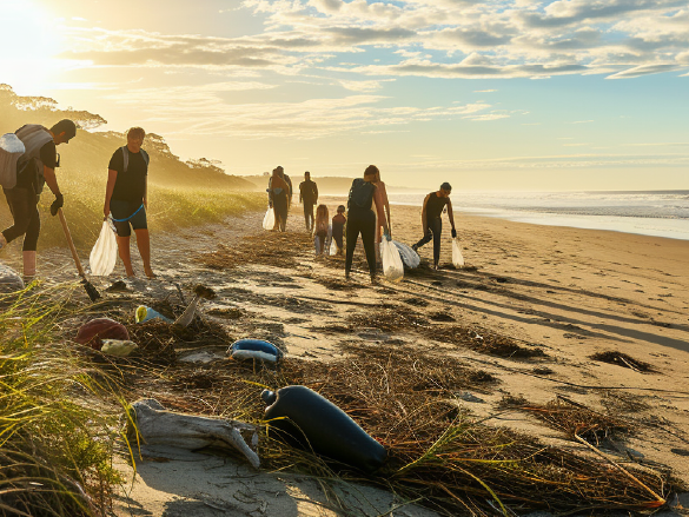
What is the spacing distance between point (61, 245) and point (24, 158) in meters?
4.24

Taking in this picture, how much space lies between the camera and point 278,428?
9.87 feet

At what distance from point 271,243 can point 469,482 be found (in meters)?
12.8

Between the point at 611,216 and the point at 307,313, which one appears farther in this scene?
the point at 611,216

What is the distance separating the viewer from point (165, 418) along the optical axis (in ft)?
9.23

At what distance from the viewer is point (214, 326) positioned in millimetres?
5112

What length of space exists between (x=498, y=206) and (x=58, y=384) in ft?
174

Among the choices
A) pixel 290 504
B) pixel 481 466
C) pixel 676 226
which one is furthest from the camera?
pixel 676 226

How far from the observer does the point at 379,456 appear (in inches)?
110

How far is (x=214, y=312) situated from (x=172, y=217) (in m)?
11.1

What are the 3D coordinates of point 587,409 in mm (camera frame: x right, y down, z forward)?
(1654, 1033, 4127)

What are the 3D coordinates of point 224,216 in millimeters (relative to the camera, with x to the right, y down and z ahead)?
(-4863, -1706, 23329)

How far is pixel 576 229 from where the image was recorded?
26.2 m

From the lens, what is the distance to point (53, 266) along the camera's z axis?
26.8 ft

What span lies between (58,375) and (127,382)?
1527 mm

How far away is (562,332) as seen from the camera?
681 cm

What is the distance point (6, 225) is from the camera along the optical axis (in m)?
9.72

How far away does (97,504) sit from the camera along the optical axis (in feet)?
6.38

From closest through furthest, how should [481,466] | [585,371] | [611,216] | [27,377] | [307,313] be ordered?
[27,377] < [481,466] < [585,371] < [307,313] < [611,216]

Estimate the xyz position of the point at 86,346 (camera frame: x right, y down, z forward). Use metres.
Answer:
(-1.74, 0.60, 3.85)

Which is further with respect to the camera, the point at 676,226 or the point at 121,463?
the point at 676,226

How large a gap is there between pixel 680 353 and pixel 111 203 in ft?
22.4

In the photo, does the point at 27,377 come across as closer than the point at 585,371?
Yes
